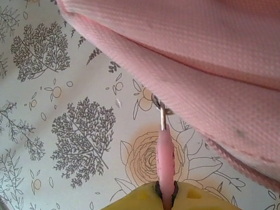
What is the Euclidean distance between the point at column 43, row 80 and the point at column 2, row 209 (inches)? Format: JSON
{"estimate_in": 4.3}
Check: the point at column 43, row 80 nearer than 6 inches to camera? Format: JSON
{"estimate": false}
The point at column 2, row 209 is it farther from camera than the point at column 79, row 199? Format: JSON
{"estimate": true}
